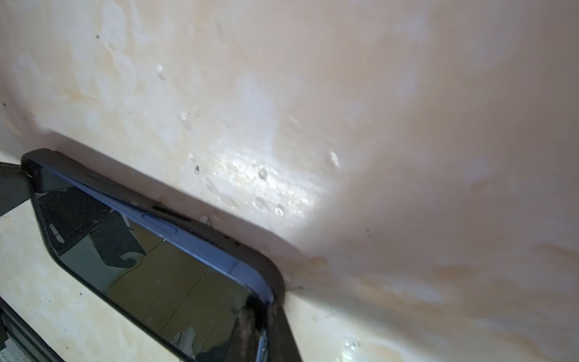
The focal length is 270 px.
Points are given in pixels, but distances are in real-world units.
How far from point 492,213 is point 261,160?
63mm

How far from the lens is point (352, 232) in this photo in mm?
88

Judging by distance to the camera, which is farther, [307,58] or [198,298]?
[198,298]

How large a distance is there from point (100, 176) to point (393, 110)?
0.428 feet

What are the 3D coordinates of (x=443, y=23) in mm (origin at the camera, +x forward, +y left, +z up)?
(62, -34, 33)

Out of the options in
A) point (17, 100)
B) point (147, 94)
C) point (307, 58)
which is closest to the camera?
point (307, 58)

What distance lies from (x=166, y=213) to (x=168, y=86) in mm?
49

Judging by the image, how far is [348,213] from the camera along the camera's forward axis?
86 mm

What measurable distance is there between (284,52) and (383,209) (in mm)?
51

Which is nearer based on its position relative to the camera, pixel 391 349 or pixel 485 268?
pixel 485 268

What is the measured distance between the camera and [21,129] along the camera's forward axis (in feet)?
0.454

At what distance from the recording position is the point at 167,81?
92 millimetres

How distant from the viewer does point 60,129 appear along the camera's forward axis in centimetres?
12.5

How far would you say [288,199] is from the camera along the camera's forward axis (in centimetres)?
9.2

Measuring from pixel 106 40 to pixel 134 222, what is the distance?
0.071 meters

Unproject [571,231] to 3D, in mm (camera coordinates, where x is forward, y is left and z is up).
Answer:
(69, -62, -10)

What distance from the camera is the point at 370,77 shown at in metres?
0.070

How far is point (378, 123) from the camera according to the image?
7.4 cm

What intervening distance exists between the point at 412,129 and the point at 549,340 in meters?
0.062

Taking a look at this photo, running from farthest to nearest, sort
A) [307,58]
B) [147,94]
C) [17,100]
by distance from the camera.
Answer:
[17,100] → [147,94] → [307,58]

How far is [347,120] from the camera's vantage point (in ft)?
0.250

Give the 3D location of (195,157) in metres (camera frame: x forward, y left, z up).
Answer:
(0.100, 0.036, 0.009)

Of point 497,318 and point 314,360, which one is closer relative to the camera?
point 497,318
